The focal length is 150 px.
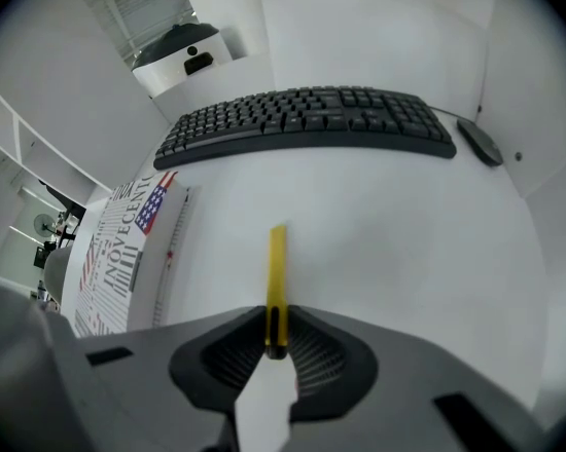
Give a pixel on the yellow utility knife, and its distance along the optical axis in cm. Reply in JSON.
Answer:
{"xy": [277, 266], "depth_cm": 12.0}

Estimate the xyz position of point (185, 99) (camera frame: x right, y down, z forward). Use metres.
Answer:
(-0.205, -0.274, 0.244)

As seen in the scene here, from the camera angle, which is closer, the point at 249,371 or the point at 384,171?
the point at 249,371

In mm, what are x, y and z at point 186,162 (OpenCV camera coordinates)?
(-141, -94, 198)

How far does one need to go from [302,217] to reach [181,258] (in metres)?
0.126

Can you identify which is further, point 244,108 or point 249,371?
point 244,108

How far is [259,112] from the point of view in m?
0.179

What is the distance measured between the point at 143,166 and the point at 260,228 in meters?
0.304

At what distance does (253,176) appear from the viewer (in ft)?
0.534

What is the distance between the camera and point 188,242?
144mm

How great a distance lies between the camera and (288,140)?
16.3 centimetres

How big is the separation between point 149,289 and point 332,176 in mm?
210

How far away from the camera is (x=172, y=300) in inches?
4.82

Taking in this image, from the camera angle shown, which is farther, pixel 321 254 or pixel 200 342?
pixel 321 254

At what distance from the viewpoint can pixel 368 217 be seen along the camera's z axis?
12.4cm

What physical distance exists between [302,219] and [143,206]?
16.4 cm

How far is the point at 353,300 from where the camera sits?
101 mm

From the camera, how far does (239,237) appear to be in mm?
137
